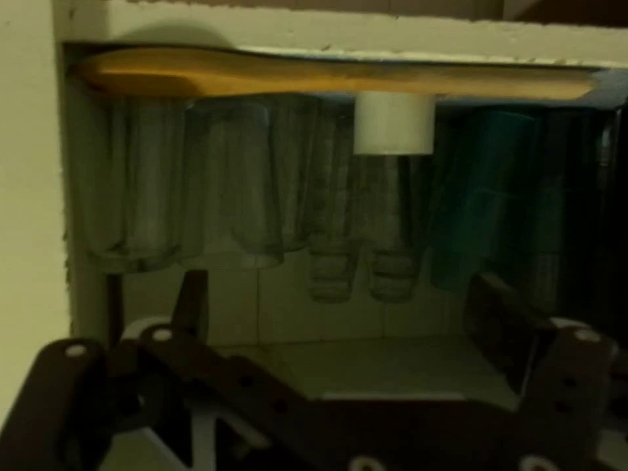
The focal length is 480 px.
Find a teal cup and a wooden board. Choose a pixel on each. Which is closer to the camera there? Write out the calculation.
Teal cup: at (496, 190), depth ≈ 46.5 cm
Wooden board: at (241, 75), depth ≈ 25.3 cm
Compare the depths: 25.3 < 46.5
Closer to the camera: wooden board
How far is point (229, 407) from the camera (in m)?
0.085
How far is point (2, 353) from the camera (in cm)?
21.4
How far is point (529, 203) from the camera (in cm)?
47.8
